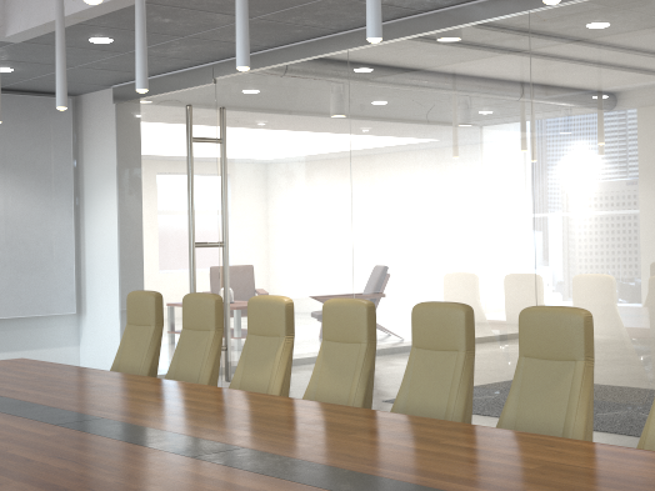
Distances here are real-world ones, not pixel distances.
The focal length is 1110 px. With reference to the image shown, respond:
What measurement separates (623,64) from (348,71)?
2.82 meters

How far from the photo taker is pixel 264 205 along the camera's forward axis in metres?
10.3

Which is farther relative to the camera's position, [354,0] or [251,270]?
[251,270]

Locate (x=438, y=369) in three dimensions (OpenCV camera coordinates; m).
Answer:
(0.60, 0.67, 5.99)

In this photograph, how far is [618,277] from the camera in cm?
721

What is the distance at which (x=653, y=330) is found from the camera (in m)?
7.01

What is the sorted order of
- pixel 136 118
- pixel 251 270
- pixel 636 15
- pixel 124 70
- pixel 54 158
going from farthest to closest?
pixel 54 158
pixel 136 118
pixel 124 70
pixel 251 270
pixel 636 15

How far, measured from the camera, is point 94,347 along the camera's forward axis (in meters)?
13.0

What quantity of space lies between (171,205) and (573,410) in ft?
23.0

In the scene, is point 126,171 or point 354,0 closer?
point 354,0

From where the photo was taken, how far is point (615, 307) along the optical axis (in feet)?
23.7

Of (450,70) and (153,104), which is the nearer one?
(450,70)

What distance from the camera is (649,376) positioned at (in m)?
7.04

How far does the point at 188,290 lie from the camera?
11336mm

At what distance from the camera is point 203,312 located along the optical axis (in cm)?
783

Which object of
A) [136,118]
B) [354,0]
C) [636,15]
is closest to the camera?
[636,15]

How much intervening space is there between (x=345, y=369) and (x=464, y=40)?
9.74 ft

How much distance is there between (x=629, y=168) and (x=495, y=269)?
1.38 metres

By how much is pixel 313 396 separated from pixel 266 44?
416 centimetres

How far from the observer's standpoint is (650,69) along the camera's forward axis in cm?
697

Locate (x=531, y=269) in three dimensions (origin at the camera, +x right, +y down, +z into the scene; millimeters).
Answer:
(1452, 170, 7794)

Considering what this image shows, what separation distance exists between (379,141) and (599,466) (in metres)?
5.26

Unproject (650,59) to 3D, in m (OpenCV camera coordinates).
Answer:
(2.08, -1.20, 6.97)
